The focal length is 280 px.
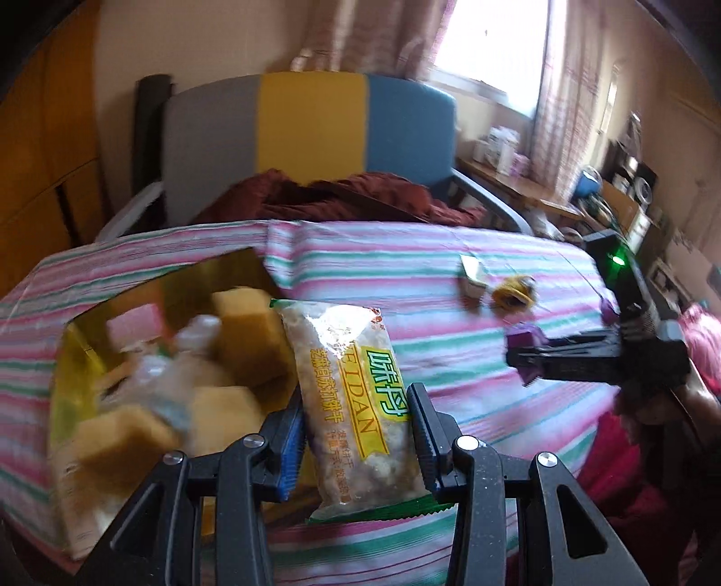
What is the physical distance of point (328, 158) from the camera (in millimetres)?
859

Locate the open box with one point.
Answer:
[81,356]

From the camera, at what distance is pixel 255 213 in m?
0.55

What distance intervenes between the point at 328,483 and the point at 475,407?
0.693 feet

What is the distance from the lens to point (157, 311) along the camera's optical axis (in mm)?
264

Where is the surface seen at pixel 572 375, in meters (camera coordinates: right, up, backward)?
(0.151, -0.043, -0.150)

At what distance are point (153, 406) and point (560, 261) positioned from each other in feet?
2.55

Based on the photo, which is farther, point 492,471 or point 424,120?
point 424,120

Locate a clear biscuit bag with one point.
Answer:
(356, 406)

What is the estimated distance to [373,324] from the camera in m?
0.13

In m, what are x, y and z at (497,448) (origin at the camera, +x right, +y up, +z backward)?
(0.130, -0.124, -0.214)

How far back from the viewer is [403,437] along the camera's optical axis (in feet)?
0.31

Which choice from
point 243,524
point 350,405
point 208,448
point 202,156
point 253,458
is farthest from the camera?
point 202,156

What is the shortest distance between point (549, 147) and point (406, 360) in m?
1.63

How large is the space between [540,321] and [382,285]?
0.26 metres

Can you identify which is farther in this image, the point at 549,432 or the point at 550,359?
the point at 549,432

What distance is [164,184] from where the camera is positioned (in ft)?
2.49

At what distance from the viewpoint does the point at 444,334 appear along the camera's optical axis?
31.9 centimetres

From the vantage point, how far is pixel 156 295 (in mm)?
272
